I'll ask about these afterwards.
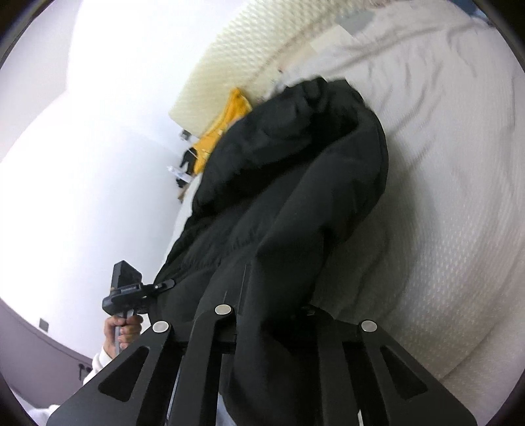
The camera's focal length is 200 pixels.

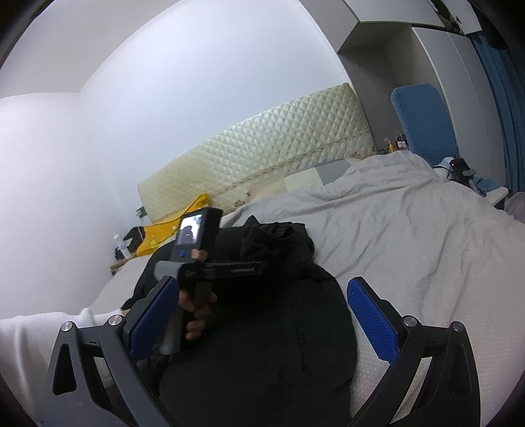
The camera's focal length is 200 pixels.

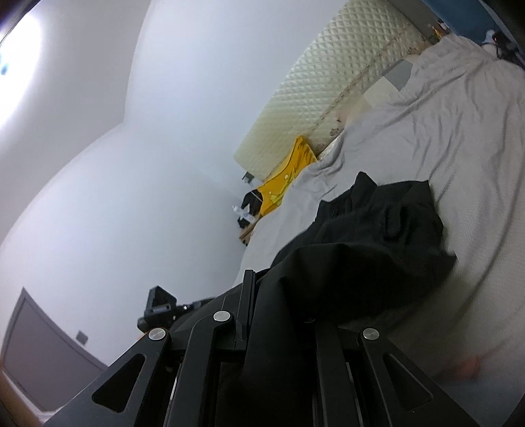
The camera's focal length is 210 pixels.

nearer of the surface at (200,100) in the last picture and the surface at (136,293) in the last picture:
The surface at (136,293) in the last picture
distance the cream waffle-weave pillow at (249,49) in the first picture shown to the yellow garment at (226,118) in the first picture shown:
448 mm
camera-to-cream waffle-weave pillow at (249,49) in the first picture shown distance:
821 mm
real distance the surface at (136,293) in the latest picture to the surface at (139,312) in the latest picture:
140 mm
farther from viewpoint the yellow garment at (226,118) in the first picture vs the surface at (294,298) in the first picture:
The yellow garment at (226,118) in the first picture
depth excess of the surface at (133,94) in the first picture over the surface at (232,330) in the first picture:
1124 mm
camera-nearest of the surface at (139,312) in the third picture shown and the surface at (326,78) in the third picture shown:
The surface at (326,78) in the third picture shown
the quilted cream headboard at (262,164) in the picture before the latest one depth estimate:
1199 mm
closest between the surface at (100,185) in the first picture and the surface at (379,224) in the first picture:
The surface at (379,224) in the first picture
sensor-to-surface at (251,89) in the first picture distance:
1035 mm
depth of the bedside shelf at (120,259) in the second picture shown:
1349 mm
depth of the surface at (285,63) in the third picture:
1109 mm
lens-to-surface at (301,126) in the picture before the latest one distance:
1086 mm
